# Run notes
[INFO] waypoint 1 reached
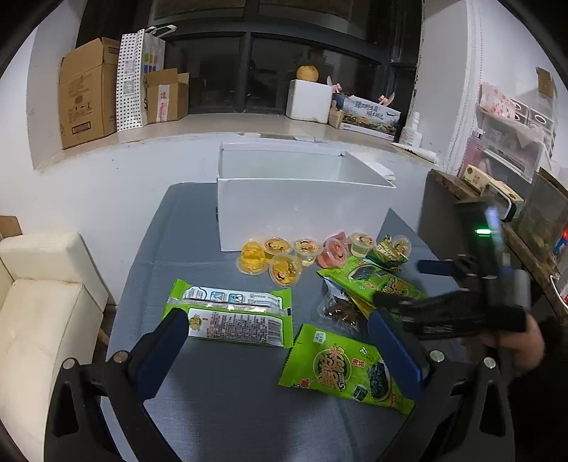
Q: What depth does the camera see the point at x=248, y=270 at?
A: 29.9cm.
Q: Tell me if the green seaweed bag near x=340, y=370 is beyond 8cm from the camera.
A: Yes.
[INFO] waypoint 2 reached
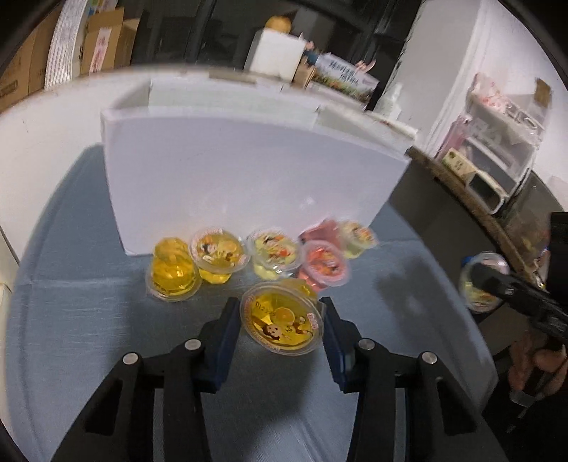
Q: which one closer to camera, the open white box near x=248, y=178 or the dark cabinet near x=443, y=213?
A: The open white box.
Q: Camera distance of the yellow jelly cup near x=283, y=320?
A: 10.2cm.
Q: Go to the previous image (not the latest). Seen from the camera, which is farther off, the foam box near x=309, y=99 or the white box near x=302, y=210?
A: The foam box.
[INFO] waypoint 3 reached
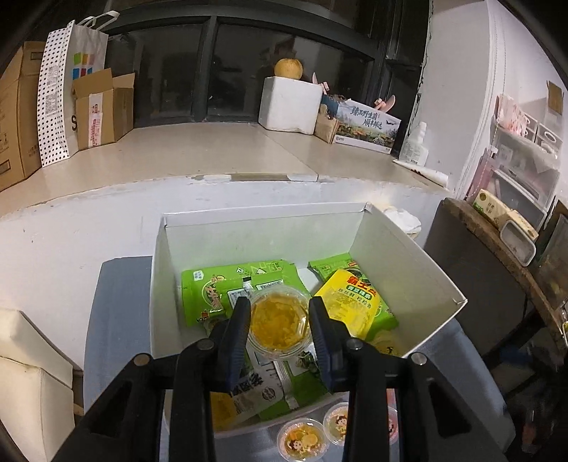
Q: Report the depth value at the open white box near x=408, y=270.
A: 24.9cm.
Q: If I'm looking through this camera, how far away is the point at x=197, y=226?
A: 22.6cm.
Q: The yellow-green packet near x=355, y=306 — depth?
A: 25.3cm.
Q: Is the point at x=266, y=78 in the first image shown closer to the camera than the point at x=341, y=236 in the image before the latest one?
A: No.
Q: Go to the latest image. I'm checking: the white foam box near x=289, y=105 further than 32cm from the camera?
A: Yes.
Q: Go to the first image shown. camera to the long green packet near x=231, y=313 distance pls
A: 22.9cm.
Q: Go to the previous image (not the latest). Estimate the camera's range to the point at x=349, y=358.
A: 7.2cm.
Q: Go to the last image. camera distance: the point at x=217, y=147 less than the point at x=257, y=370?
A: No.
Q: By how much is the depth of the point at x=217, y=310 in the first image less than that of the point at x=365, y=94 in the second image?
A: 43.7cm.
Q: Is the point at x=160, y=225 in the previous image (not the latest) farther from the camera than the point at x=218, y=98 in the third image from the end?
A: No.
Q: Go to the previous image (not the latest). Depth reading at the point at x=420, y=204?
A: 79.9cm.
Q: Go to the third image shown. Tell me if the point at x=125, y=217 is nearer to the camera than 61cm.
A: Yes.
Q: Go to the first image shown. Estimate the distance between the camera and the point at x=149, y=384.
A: 6.1cm.
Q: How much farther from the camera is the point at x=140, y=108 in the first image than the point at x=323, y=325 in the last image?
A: 43.5cm.
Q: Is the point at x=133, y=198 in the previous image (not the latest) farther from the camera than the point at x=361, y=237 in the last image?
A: No.
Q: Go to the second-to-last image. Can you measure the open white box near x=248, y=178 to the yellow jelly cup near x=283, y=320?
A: 9.8cm.
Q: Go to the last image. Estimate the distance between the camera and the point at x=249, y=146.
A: 42.1cm.
